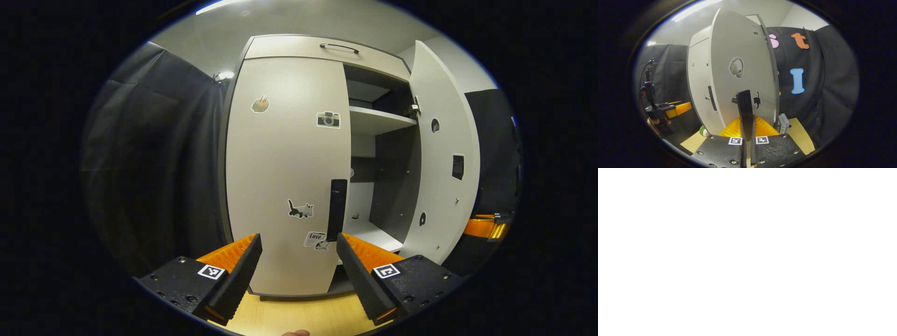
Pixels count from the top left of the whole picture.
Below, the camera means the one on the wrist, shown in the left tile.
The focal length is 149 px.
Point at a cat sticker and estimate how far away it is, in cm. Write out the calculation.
Position in the image: (300, 209)
Opposite edges: (288, 208), (313, 212)
Apparent span = √((313 - 288)² + (212 - 208)²) = 25 px
Actual span ≈ 5.0 cm
Distance from the camera = focal length × actual span / apparent span = 149 × 5.0 / 25 = 29.8 cm
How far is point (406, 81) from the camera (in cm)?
30.2
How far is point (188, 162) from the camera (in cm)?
72.2
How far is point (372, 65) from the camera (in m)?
0.288
